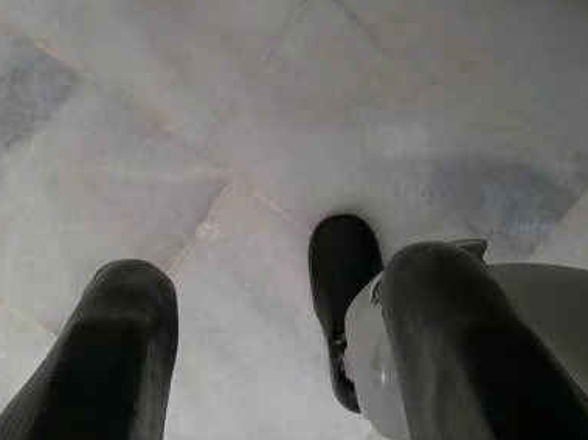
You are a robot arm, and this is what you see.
The Euclidean distance from the surface at (190, 157) to the surface at (230, 89) measures 7.9 centimetres.
The Euclidean distance from the surface at (163, 323) to the surface at (286, 123) measures 56.0 centimetres.
The Euclidean distance from the surface at (343, 185) to the surface at (332, 395) measures 21.8 centimetres.
The depth of the surface at (286, 123) is 63.4 centimetres.
Measured from the camera, the surface at (332, 395) is 65.1 centimetres away.
Between the surface at (163, 323) and the surface at (207, 149), the object deeper in the scene is the surface at (207, 149).
Looking through the camera, the surface at (343, 185) is about 63.8 centimetres away.
Looking through the camera, the surface at (230, 89) is about 63.2 centimetres away.
